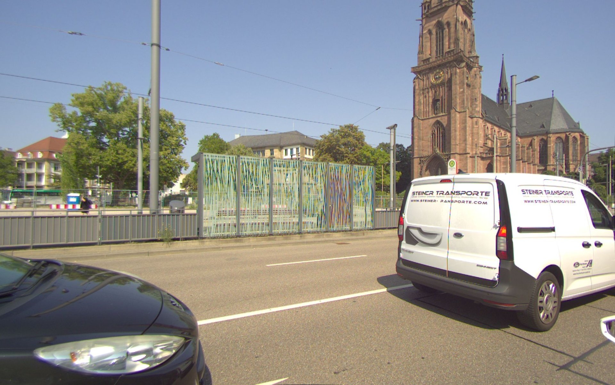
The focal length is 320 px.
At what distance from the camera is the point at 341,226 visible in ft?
42.1

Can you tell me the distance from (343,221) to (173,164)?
54107mm

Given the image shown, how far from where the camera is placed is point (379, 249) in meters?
9.47

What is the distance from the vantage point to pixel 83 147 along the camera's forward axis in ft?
167

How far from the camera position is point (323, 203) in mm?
12367

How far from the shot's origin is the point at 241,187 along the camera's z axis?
1070 cm

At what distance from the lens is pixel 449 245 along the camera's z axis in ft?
12.7

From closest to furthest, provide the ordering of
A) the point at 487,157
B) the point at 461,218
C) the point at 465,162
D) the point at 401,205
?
the point at 461,218 < the point at 401,205 < the point at 465,162 < the point at 487,157

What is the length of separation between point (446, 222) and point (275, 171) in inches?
319

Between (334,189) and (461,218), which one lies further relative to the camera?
(334,189)

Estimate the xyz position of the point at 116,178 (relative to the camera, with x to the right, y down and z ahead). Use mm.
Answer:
(-33948, -2668, 55360)

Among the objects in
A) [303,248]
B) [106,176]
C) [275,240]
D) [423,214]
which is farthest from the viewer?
[106,176]

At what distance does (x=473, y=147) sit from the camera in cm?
7475

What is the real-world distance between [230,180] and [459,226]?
810cm

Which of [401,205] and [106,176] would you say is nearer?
[401,205]

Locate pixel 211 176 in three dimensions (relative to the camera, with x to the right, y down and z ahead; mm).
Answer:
(-3179, -576, 10246)

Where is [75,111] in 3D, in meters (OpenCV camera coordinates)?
(-38.53, -13.14, 51.90)

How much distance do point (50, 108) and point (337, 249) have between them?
59.1 meters

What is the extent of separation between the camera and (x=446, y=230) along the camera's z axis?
3.94 m

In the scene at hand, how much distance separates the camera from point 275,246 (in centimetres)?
1013

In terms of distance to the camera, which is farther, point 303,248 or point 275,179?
point 275,179

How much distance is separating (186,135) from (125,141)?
1098cm

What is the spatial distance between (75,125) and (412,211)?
61147mm
